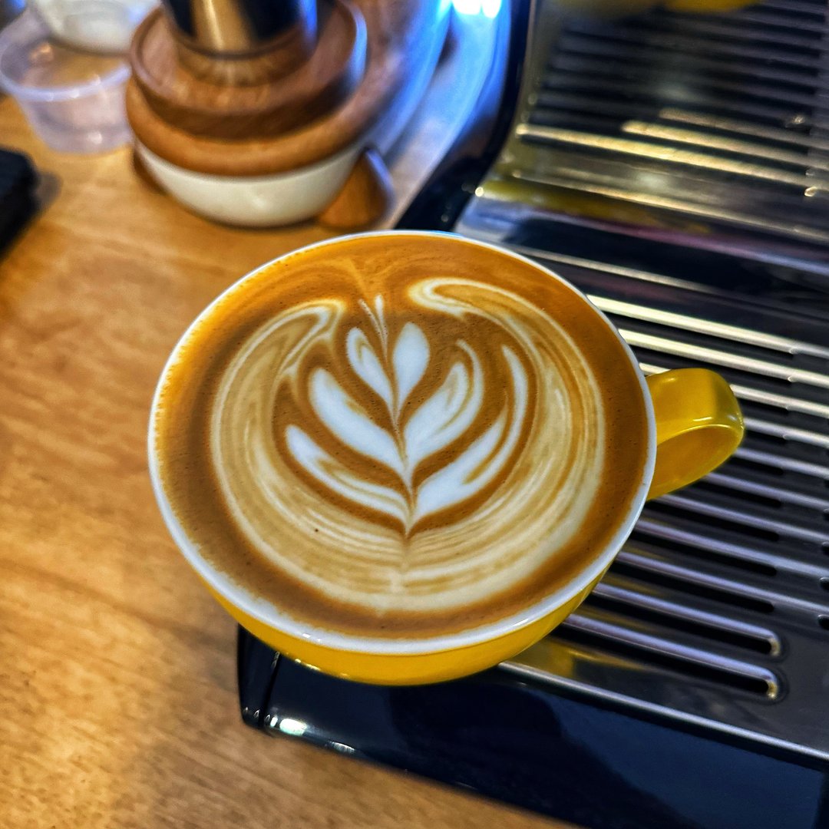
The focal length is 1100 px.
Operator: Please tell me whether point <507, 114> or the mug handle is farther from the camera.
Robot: Point <507, 114>
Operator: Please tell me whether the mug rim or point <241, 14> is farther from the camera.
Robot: Point <241, 14>
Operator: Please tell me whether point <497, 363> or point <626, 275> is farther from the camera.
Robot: Point <626, 275>
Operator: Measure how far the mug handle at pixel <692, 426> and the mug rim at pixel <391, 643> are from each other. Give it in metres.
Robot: 0.080 meters
